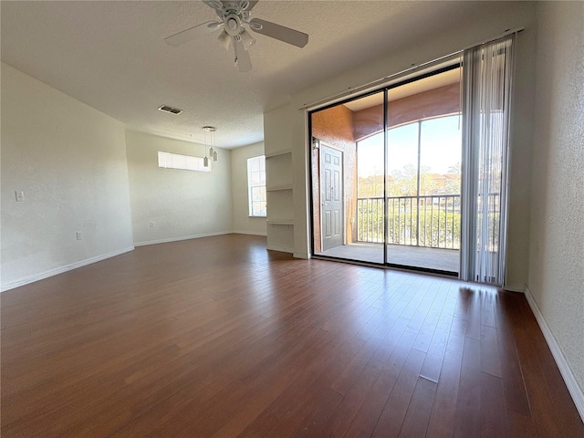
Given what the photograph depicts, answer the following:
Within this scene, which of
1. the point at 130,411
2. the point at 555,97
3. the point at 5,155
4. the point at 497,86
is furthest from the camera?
the point at 5,155

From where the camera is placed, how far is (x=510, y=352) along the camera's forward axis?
1444 mm

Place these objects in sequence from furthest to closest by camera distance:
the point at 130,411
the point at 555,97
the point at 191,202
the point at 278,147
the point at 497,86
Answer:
the point at 191,202 → the point at 278,147 → the point at 497,86 → the point at 555,97 → the point at 130,411

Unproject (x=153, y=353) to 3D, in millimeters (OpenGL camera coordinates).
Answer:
(-921, -897, -1533)

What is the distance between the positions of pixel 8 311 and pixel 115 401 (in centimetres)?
209

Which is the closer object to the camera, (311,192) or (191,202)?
(311,192)

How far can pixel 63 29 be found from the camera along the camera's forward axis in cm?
230

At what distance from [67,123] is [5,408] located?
4214 mm

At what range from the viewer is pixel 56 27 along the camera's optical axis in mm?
2279

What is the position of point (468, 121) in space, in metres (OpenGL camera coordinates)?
(1.84, 1.01, -2.40)

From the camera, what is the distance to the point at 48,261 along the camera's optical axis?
3346 mm

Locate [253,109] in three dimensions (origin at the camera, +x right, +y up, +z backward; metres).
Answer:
(-0.77, 2.16, -4.57)

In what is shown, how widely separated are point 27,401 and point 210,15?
3.12 m

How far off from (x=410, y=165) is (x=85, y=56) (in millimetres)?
5399

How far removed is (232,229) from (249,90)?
5.07 m

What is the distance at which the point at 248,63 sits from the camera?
86.8 inches

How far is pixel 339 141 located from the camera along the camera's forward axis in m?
4.92

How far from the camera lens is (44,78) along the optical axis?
3.20 m

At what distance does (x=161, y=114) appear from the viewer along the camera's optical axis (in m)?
4.62

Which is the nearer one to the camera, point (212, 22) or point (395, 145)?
point (212, 22)

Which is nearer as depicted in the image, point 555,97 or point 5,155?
point 555,97

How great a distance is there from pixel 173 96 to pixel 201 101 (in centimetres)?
43

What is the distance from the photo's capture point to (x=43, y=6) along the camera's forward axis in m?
2.03
